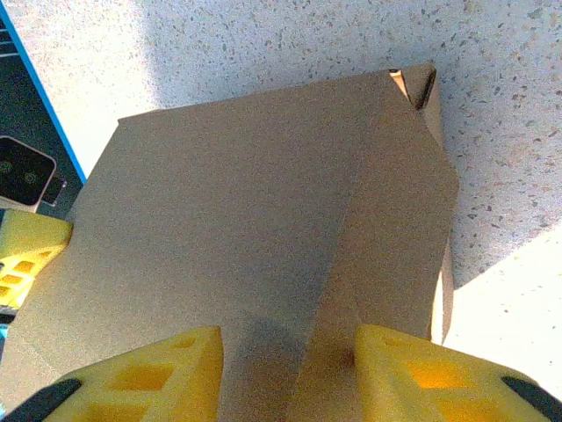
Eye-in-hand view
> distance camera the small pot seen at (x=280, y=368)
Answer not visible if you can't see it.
not visible
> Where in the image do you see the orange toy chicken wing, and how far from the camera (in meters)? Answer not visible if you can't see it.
not visible
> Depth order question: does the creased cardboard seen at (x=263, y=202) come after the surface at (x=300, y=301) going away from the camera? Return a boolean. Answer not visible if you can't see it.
true
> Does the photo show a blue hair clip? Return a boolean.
false
